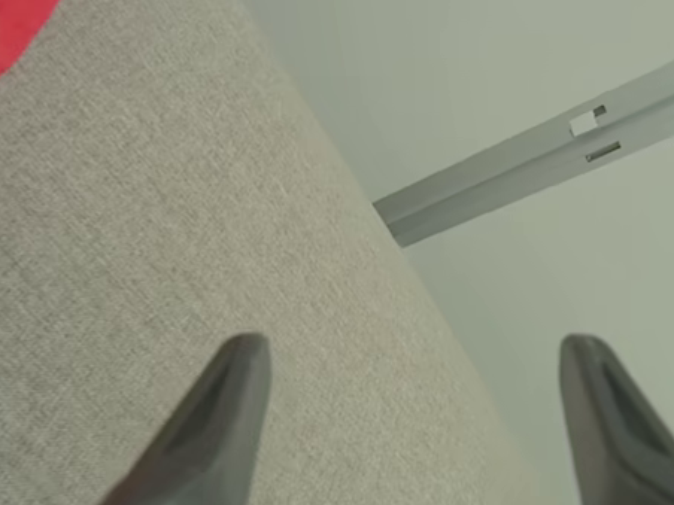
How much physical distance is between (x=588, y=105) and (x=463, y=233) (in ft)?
0.615

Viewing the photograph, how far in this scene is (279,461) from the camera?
0.836ft

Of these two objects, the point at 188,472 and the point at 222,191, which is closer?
the point at 188,472

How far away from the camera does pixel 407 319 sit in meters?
0.416

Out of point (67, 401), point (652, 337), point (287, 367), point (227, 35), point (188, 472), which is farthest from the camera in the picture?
point (652, 337)

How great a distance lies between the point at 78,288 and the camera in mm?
212

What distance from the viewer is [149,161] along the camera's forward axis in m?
0.262

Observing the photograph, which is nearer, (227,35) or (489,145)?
(227,35)

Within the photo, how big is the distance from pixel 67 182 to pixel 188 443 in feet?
0.517

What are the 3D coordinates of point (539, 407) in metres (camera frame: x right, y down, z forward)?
(0.255, 0.195, 0.893)

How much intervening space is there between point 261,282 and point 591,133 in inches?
20.53

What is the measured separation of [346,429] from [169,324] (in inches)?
3.89

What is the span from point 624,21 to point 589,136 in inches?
4.34

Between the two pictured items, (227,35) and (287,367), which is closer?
(287,367)

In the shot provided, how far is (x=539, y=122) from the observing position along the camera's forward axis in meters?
0.716

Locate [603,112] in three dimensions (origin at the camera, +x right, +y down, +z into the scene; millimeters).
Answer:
(256, -134, 698)

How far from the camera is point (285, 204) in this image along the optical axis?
336 mm

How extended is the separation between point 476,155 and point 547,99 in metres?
0.088

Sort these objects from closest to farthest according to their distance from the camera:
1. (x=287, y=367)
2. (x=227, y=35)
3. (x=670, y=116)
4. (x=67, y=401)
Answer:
(x=67, y=401)
(x=287, y=367)
(x=227, y=35)
(x=670, y=116)

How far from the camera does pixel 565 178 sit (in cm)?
74.4

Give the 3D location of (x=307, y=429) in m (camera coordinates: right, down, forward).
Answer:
(-0.011, 0.068, 0.276)

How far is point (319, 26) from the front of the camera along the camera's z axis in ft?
2.326

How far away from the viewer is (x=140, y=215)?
0.246m
